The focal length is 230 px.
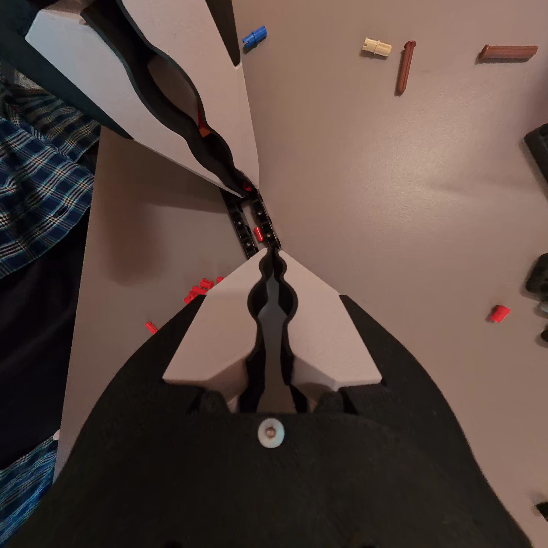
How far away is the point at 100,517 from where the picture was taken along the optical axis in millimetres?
39

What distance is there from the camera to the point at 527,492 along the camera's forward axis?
141 mm

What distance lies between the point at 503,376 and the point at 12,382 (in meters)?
0.350

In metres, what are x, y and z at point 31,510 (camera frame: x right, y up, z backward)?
(-0.244, -0.239, -0.232)

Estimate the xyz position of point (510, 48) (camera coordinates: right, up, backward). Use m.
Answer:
(0.122, 0.116, -0.118)

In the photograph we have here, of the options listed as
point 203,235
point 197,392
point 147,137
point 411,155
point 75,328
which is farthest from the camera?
point 75,328

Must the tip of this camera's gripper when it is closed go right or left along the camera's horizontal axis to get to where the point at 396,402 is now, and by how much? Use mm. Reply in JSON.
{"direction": "right", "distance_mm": 31}

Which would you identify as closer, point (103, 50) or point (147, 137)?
point (103, 50)

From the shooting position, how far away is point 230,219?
16.6cm

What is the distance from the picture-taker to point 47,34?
8.0 centimetres

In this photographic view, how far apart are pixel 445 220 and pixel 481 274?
38 mm

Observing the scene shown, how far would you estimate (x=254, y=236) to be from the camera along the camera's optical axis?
16.3 cm

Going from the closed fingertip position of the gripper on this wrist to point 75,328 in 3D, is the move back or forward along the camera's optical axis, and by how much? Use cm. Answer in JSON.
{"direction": "forward", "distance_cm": 5.5}

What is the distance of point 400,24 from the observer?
13.2 centimetres

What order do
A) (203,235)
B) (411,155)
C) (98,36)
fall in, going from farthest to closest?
(203,235)
(411,155)
(98,36)

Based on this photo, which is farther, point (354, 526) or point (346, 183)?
point (346, 183)

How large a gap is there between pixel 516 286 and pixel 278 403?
0.168m

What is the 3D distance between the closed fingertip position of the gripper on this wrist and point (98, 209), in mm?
155

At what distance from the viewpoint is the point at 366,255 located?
0.489ft

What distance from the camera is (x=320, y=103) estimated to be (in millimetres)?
146

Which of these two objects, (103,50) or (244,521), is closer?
(244,521)

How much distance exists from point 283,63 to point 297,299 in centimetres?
15.5

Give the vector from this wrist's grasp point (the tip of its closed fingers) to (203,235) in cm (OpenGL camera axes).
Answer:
(-5.3, 1.4, -2.0)

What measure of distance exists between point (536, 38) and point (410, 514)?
214 mm

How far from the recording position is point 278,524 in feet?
0.125

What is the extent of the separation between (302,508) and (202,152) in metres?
0.141

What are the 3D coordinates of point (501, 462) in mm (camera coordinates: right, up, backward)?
(142, -117, -143)
